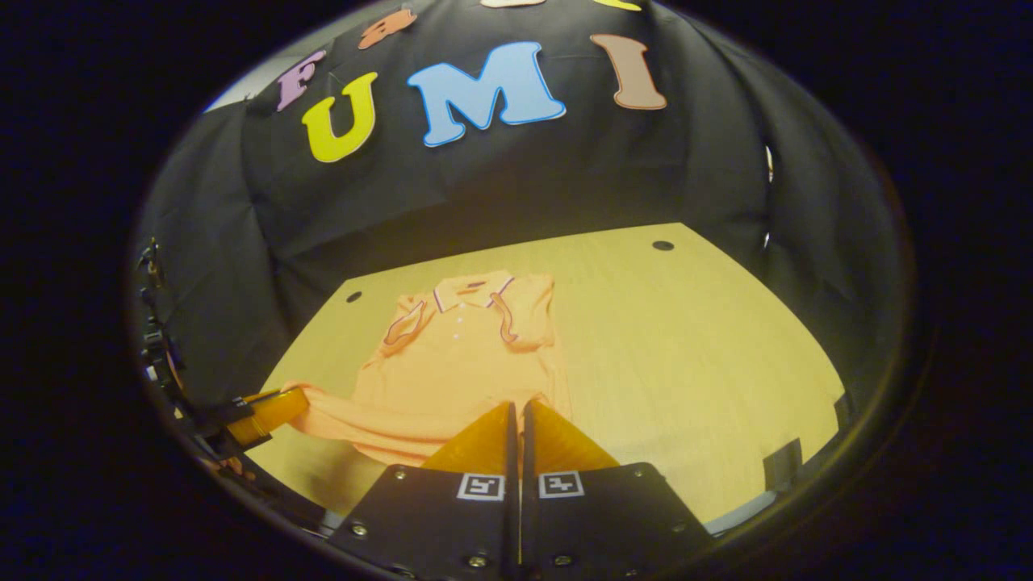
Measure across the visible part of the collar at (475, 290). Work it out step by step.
Actual span: about 15.1 cm
Endpoints: (434, 297), (505, 286)
Span in the image = sqrt((505 - 434)^2 + (297 - 286)^2) = 72 px
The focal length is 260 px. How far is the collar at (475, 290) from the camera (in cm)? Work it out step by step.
Distance from the camera = focal length * actual span / span in the image = 260 * 15.1 / 72 = 54.5 cm
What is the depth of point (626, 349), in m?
0.319
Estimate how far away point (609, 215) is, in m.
0.623
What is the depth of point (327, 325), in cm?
50.9
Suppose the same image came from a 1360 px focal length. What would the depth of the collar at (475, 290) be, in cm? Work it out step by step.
Distance from the camera = focal length * actual span / span in the image = 1360 * 15.1 / 72 = 285.2 cm
